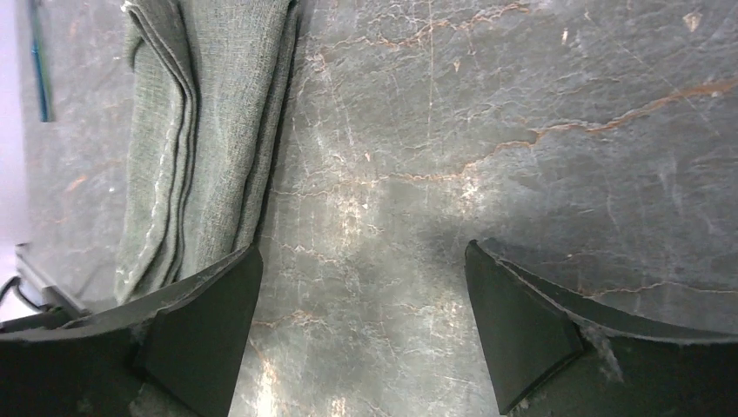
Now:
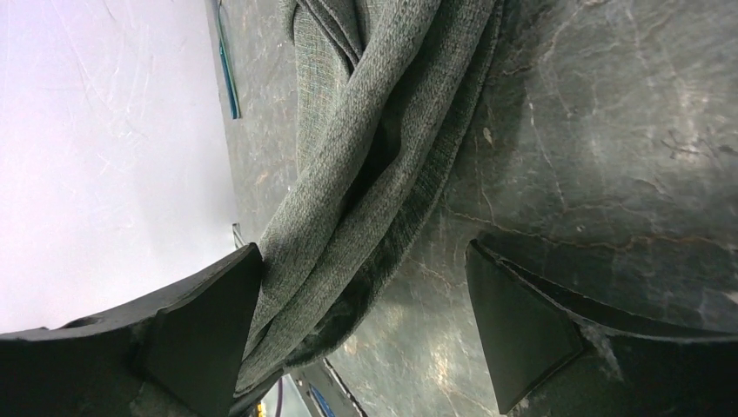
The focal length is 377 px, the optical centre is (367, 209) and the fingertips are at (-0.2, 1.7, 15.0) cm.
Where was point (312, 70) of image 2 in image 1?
[150, 92]
